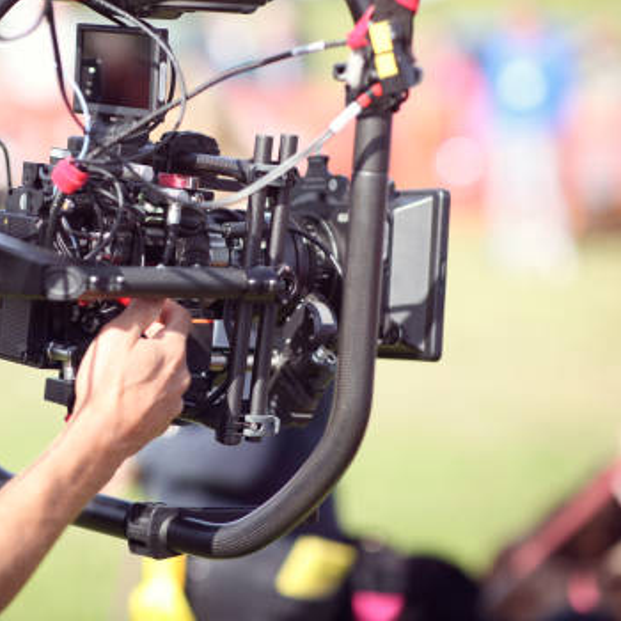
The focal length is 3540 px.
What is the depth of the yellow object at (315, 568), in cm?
342.8
